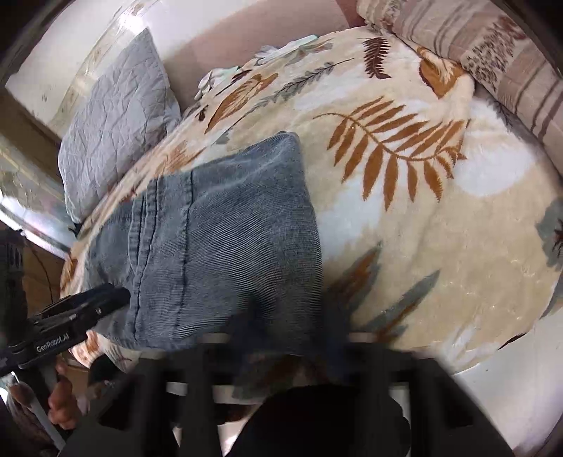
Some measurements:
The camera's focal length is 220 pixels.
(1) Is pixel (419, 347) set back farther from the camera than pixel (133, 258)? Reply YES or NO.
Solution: NO
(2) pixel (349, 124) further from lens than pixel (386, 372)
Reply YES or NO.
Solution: YES
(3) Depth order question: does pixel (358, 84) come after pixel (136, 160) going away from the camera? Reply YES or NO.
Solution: NO
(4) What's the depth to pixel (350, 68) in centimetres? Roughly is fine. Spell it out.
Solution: Twenty-four centimetres
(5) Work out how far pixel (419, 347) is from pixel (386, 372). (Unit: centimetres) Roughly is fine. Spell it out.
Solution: Six centimetres
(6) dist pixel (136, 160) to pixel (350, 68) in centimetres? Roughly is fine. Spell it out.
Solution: Fifty-six centimetres
